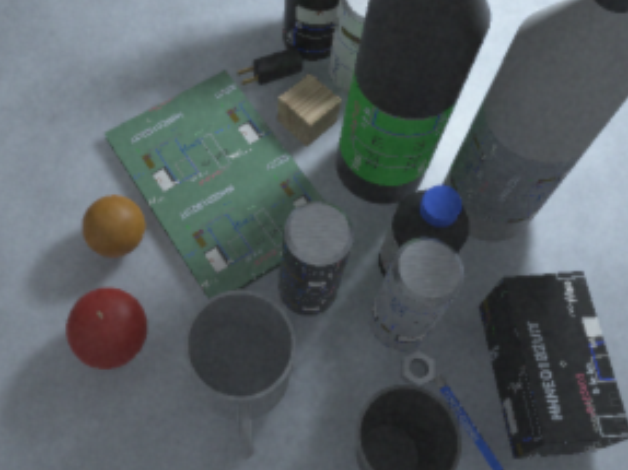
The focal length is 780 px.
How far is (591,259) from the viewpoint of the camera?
2.462ft

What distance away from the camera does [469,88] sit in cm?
81.6

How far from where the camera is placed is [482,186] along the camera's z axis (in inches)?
26.46

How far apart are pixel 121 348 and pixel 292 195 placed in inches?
8.52

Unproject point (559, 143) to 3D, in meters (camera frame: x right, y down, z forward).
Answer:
(0.176, -0.068, 0.580)

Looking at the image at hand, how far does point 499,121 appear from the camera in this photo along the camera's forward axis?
0.597 meters

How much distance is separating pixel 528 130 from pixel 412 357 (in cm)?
22.2

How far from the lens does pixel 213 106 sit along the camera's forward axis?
772mm

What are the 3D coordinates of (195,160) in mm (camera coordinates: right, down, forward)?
(-114, -72, 746)

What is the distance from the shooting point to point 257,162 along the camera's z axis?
75.0 cm

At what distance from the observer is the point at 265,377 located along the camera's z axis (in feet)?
2.225

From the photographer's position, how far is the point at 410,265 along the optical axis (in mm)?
588

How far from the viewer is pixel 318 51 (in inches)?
31.53

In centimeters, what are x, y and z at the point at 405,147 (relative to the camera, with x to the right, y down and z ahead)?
(7.6, -7.3, 65.5)

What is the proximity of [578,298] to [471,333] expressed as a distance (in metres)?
0.102
